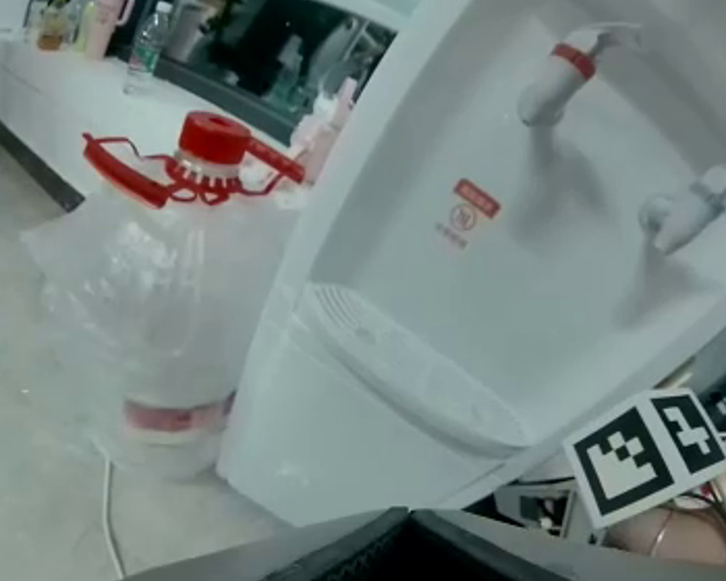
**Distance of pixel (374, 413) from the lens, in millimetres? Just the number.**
272

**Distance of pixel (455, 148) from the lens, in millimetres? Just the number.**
206

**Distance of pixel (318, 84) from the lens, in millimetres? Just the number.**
994

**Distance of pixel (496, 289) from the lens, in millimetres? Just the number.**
224

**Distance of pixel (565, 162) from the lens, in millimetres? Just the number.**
182

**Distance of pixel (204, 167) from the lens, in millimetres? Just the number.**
282

